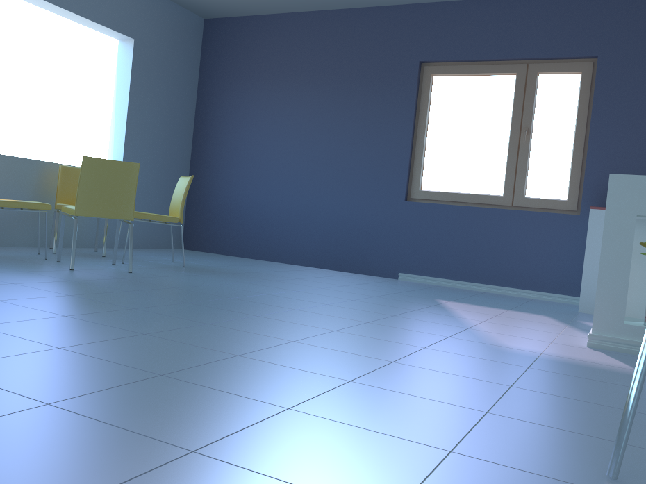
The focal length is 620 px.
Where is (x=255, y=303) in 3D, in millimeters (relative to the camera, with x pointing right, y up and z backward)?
(-346, -312, -3144)

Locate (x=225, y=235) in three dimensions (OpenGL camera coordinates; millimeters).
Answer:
(-1022, 66, -6446)

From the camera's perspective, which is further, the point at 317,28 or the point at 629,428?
the point at 317,28

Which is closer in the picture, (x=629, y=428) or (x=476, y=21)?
(x=629, y=428)

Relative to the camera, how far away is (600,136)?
485 cm

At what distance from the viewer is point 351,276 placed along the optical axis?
538 centimetres

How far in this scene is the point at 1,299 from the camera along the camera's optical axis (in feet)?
8.18

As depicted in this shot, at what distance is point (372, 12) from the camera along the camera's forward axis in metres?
5.74

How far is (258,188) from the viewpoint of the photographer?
6.28 meters

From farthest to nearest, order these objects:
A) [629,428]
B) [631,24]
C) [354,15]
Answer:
1. [354,15]
2. [631,24]
3. [629,428]

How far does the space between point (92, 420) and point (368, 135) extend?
15.7 feet

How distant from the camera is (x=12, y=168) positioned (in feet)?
15.7

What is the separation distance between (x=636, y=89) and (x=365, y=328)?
11.1 feet

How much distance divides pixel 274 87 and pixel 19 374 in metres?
5.08

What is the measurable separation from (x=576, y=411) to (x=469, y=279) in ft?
12.0

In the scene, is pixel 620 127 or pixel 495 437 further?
pixel 620 127

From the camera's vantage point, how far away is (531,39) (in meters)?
5.10

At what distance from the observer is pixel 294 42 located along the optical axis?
612 cm

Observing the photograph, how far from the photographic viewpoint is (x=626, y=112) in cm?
477

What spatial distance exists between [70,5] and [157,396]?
4.67 m

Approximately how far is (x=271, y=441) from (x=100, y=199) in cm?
296

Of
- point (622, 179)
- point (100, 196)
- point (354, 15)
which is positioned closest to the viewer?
point (622, 179)

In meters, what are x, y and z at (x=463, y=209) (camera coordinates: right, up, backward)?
(1.22, 0.28, -5.33)
